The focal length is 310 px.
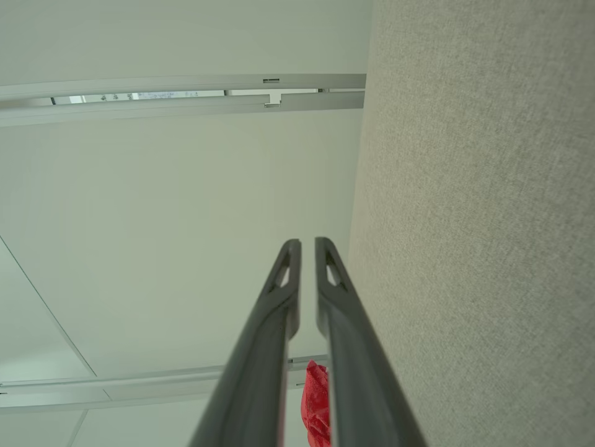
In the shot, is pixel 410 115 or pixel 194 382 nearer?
pixel 410 115

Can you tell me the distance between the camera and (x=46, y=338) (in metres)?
1.03

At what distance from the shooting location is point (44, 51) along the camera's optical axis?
614mm

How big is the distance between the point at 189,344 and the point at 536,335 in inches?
45.85

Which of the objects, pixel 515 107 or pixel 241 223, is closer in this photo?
pixel 515 107

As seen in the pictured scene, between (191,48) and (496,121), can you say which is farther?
(191,48)

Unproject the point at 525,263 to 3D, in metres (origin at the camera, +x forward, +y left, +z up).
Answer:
(0.157, -0.120, -0.021)

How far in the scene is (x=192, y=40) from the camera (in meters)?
0.63

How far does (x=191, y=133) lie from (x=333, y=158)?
356mm

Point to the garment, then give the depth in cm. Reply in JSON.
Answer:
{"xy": [315, 403], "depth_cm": 55.9}

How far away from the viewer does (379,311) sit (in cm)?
37.3

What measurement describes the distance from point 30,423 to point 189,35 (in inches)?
57.40

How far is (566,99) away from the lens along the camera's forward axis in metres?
0.13

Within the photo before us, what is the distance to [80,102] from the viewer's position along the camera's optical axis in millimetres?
671

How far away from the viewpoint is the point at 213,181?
0.81 m

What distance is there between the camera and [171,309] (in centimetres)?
102.7

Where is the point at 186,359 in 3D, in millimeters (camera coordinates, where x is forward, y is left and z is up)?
(1160, 423, -520)

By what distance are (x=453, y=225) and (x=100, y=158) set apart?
815 millimetres
